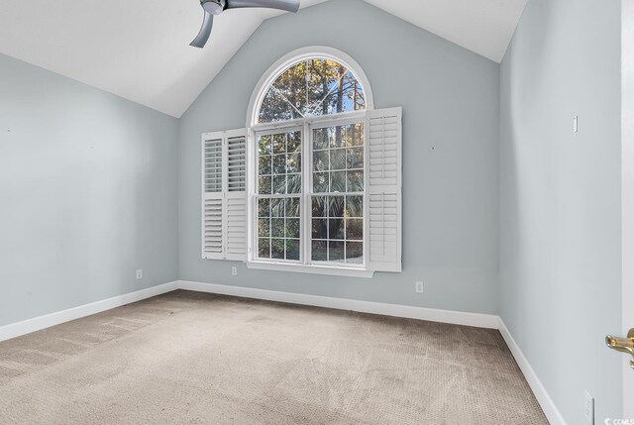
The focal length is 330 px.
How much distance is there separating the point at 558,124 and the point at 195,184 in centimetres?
426

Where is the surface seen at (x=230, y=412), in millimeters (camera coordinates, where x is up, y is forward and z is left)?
(-1152, 1896, 499)

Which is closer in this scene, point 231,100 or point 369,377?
point 369,377

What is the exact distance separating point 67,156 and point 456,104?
4067 mm

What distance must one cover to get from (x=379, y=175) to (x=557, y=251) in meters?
2.03

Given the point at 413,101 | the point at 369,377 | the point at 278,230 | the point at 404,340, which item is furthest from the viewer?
the point at 278,230

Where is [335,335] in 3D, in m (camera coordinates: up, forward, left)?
(-1.14, 3.05, -0.17)

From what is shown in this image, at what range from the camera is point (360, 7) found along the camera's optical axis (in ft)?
12.2

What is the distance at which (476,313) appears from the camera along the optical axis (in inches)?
129

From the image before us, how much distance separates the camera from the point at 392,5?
3357 mm

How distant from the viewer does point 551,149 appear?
6.08ft

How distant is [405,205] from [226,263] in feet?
8.33

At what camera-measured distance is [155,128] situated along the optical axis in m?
4.50

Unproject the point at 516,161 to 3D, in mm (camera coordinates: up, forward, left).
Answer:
(398, 2598, -1574)

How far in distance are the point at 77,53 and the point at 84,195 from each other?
1.46 m

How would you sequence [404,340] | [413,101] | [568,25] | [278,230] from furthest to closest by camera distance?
[278,230] > [413,101] > [404,340] > [568,25]

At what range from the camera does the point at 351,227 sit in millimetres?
3859

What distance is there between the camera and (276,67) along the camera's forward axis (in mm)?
4188

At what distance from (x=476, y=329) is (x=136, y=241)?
4098mm

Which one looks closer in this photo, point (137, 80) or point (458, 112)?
point (458, 112)

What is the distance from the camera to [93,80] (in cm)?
365

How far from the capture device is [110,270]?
3930 mm

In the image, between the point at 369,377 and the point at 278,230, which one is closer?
the point at 369,377
